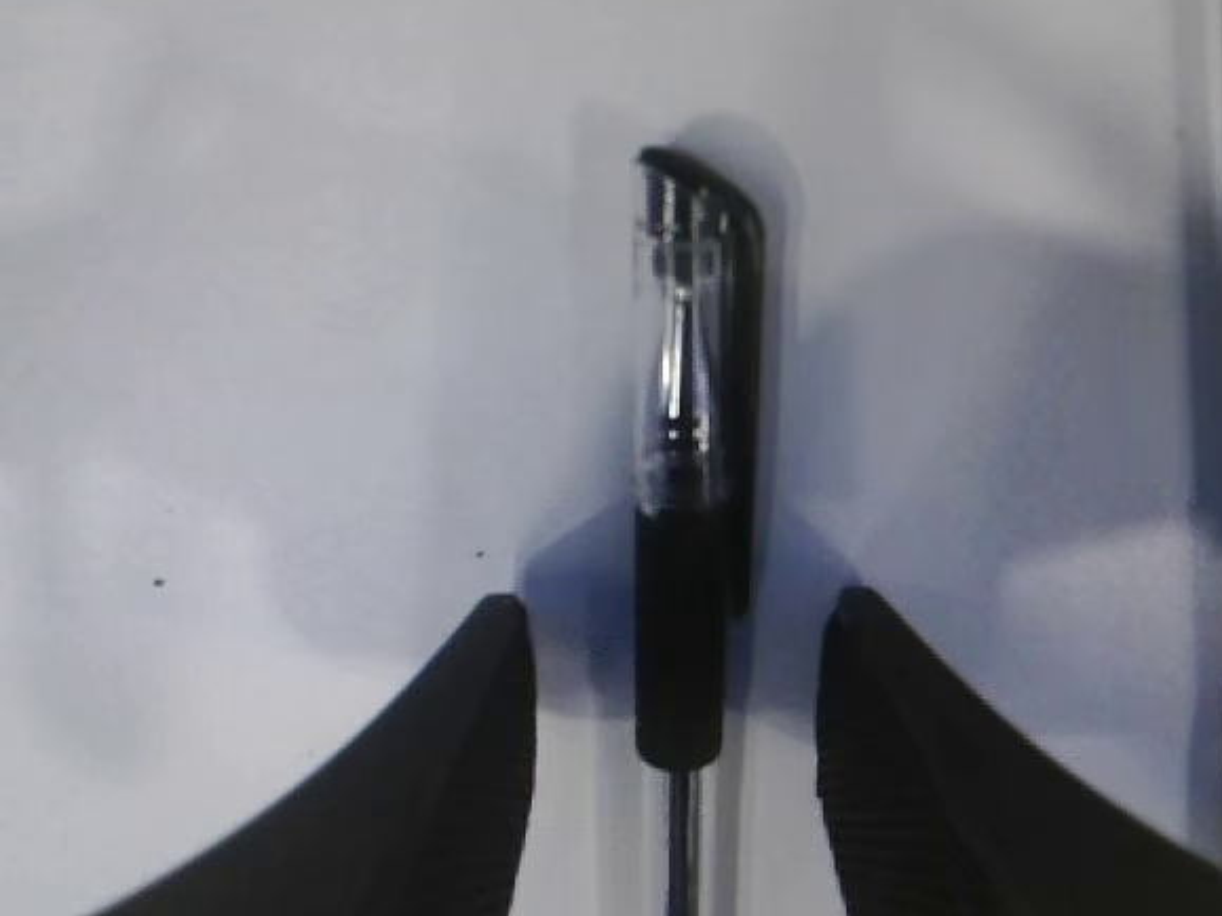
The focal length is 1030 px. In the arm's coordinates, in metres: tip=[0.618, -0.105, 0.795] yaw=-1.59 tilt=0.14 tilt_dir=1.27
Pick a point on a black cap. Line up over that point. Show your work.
Black cap: at (684, 467)
Where the gripper would land: (669, 622)
Offset right in the picture ≈ 0.002 m
Offset up in the picture ≈ 0.023 m
Picture right, in the arm's axes = (cos(yaw), sin(yaw)) = (cos(-1.59), sin(-1.59)) = (-0.019, -1.000)
Picture up, in the arm's axes = (-sin(yaw), cos(yaw)) = (1.000, -0.019)
Move = offset right * picture right + offset up * picture up = 0.002 * (-0.019, -1.000) + 0.023 * (1.000, -0.019) = (0.023, -0.002) m
New position = tip + move = (0.618, -0.105) + (0.023, -0.002) = (0.641, -0.107) m
Length of the move = sqrt(0.023^2 + (-0.002)^2) = 0.023 m
Already lined up (within 0.02 m)? 0.023 >= 0.02, so no
